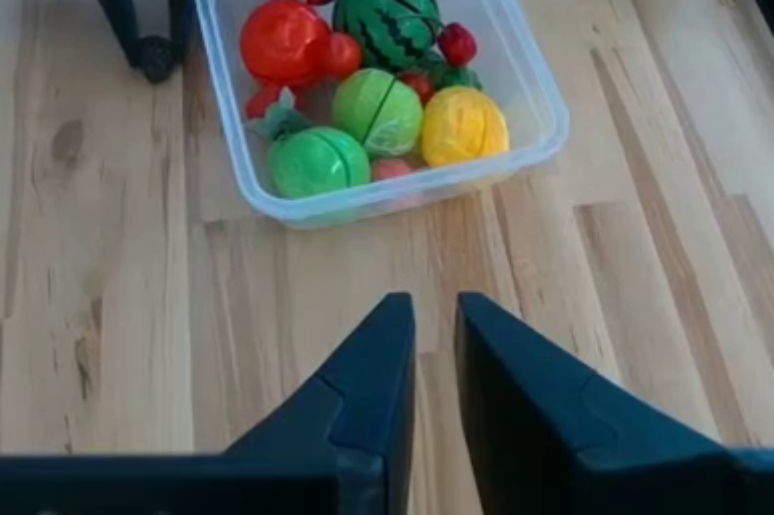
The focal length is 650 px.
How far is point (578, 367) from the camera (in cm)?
7.6
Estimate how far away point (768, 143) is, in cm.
44.1
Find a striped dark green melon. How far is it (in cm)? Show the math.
Position in the image: (385, 11)
Edges: (333, 20), (440, 20)
Span in pixels = 440 - 333 = 107 px
True span ≈ 6.4 cm
Depth = focal length × true span / span in pixels = 650 × 6.4 / 107 = 38.9 cm
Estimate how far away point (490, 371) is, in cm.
8.1
